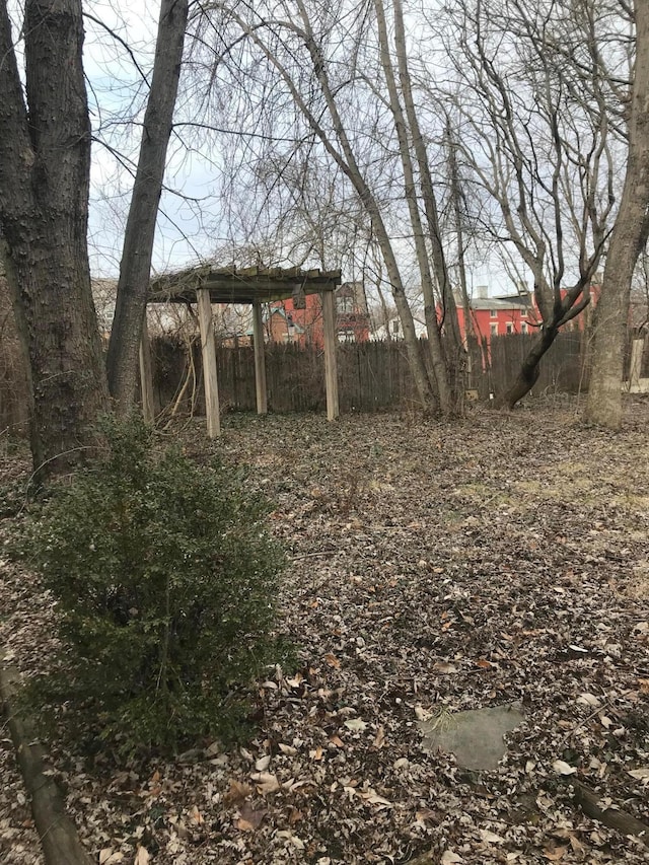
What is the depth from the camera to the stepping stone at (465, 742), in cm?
219.1
